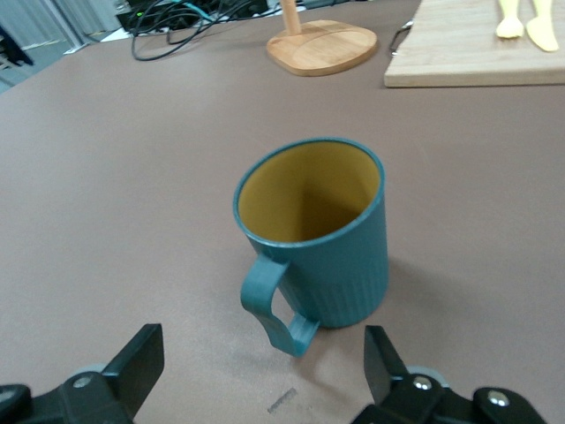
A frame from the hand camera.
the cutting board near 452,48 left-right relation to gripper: right
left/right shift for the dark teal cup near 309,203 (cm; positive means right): 2.7
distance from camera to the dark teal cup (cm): 23.3
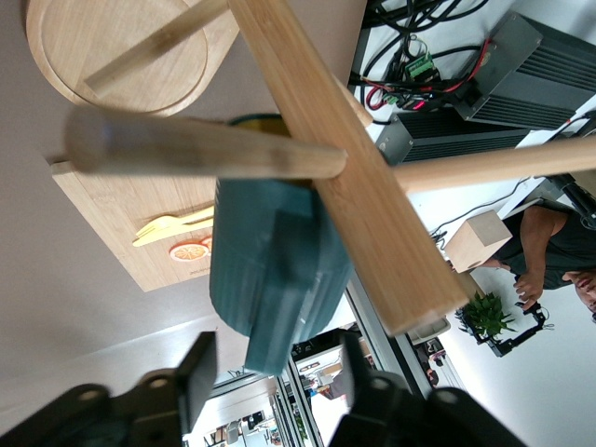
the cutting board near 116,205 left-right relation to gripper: left
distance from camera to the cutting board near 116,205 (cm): 42.0
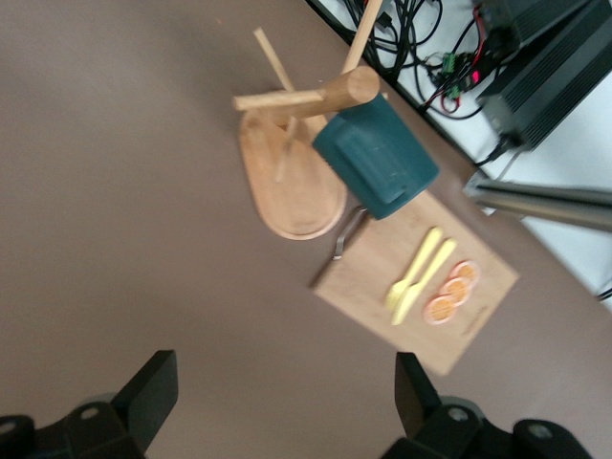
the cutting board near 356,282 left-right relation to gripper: right
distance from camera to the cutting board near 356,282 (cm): 60.3
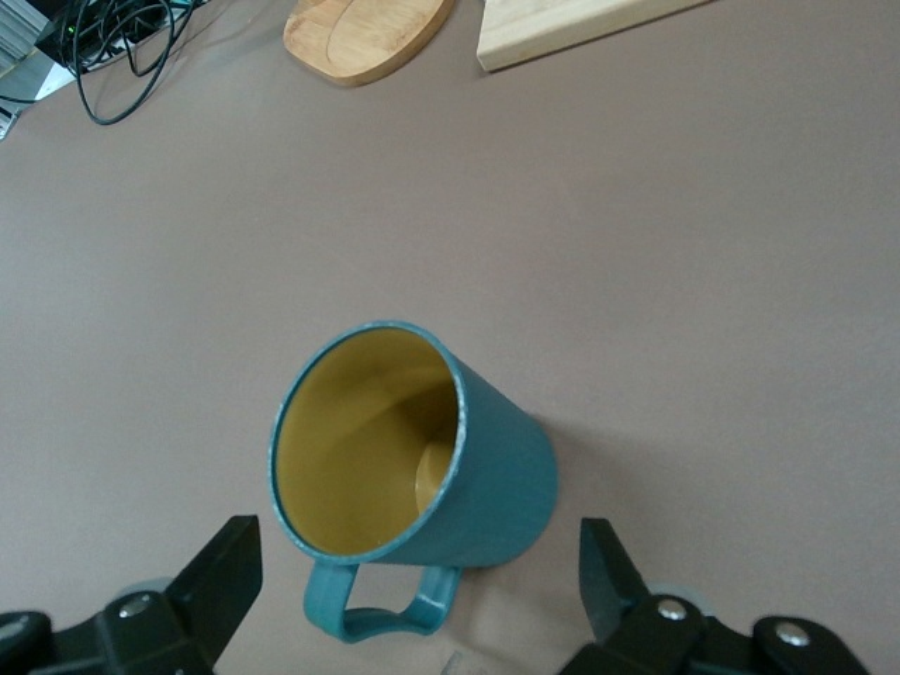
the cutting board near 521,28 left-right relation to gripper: right
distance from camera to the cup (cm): 26.0
